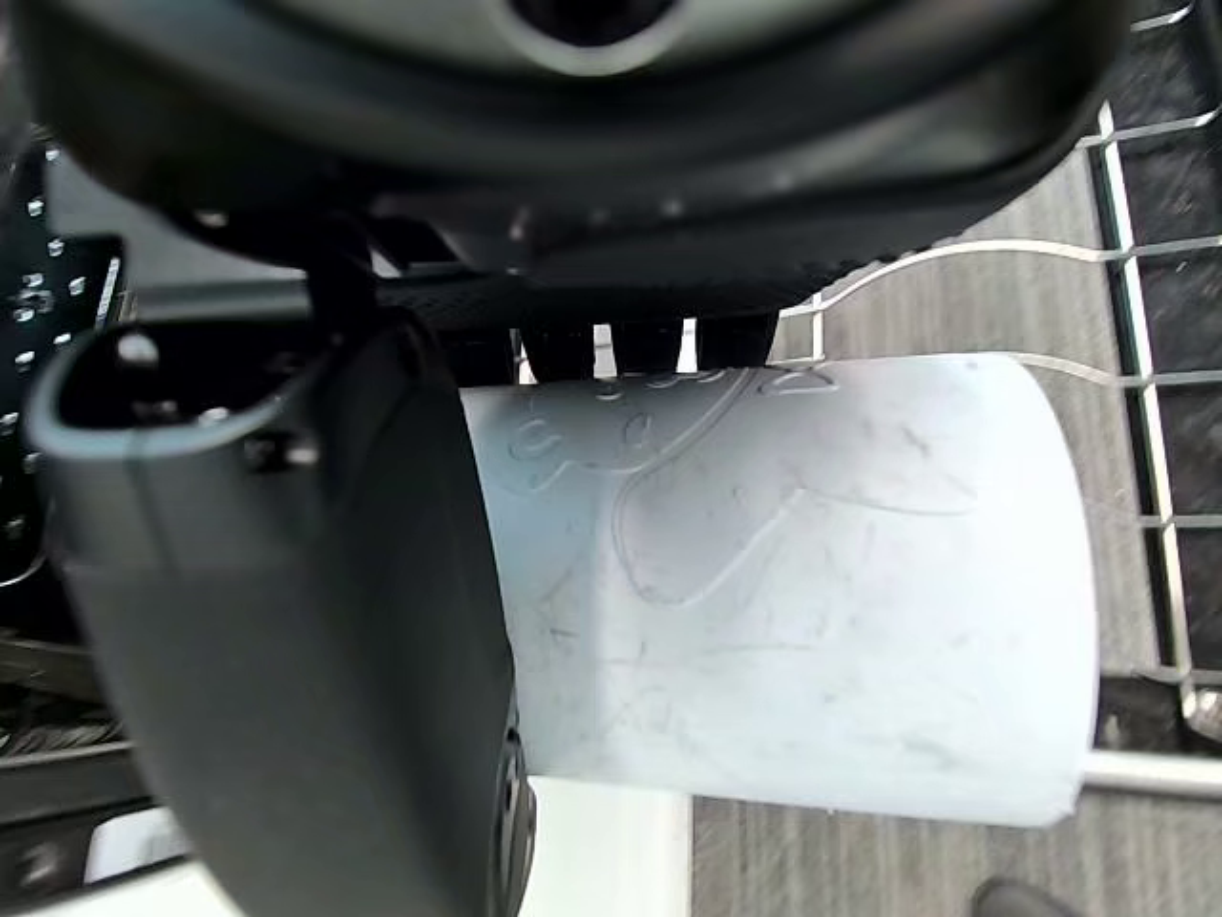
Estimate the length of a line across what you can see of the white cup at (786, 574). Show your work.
Real size ≈ 6.4 cm
Endpoints: (769, 369), (806, 807)
Apparent size = √((806 - 769)² + (807 - 369)²) = 440 px
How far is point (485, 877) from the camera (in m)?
0.07
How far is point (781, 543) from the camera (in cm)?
7.7
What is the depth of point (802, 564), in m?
0.08
